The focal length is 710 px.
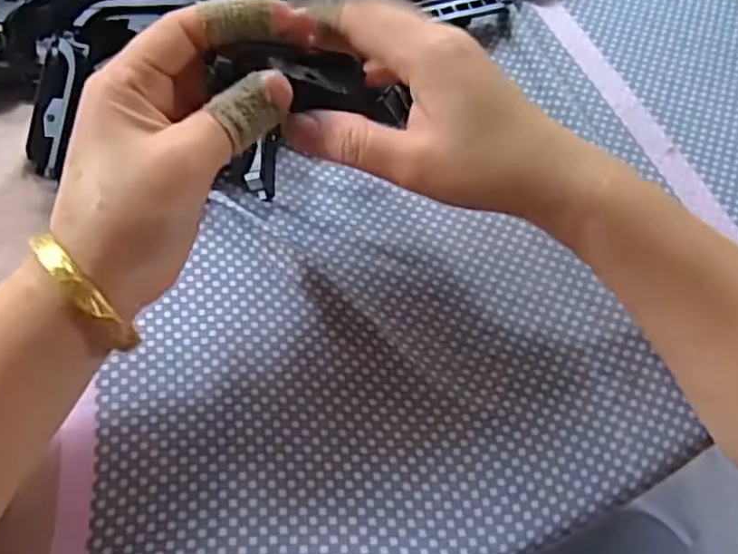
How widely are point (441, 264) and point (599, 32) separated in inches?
7.34

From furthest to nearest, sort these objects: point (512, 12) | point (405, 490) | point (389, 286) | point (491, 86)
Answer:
point (512, 12) → point (389, 286) → point (405, 490) → point (491, 86)

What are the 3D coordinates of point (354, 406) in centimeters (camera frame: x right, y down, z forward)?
(-0.6, 5.4, 31.8)

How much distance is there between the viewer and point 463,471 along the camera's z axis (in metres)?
0.310

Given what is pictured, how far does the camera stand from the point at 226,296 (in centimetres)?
33.4

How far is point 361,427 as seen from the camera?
0.315 meters

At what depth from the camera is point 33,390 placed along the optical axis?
9.90 inches

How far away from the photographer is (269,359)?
0.324 meters

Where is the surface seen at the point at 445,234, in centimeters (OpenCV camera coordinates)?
(3.8, -2.2, 35.2)

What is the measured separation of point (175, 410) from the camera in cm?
31.2

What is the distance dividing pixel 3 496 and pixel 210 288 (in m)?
0.114

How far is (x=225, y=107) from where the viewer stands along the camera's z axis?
0.250 m

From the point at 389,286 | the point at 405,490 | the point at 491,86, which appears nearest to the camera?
the point at 491,86

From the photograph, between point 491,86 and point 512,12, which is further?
point 512,12

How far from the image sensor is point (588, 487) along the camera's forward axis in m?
0.311

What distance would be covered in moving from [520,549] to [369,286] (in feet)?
0.408

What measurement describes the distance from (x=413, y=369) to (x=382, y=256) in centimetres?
5.7

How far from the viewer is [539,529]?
30.4 cm

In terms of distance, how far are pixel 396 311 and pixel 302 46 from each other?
5.07 inches

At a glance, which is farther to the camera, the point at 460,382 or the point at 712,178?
the point at 712,178

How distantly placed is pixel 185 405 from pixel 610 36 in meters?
0.315

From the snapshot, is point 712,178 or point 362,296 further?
point 712,178

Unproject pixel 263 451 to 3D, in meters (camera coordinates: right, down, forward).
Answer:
(-0.044, 0.071, 0.309)
